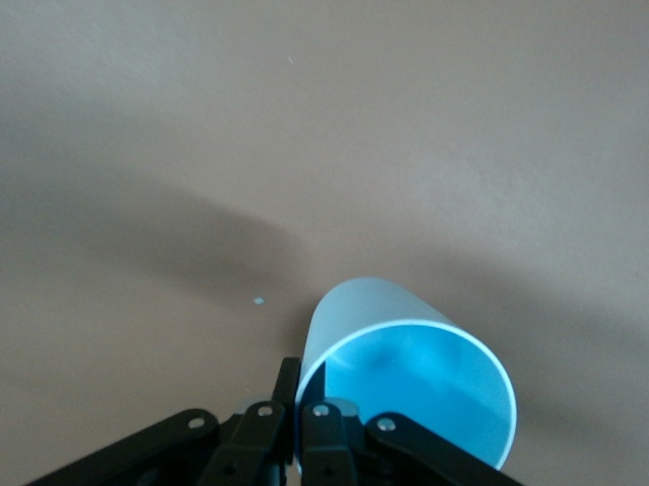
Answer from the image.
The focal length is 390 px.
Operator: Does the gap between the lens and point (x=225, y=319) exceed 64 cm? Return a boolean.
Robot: False
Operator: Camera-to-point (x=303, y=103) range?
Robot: 31.1 cm.
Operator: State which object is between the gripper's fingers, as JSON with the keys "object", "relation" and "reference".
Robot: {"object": "light blue cup", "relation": "between", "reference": "black gripper fingers"}
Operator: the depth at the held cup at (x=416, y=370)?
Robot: 19.6 cm.
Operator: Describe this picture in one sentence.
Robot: A black gripper has its fingers at the rim of a light blue cup, with a plain beige surface and soft shadows behind it.
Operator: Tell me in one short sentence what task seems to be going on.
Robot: The gripper seems to be grasping a cup by its rim.
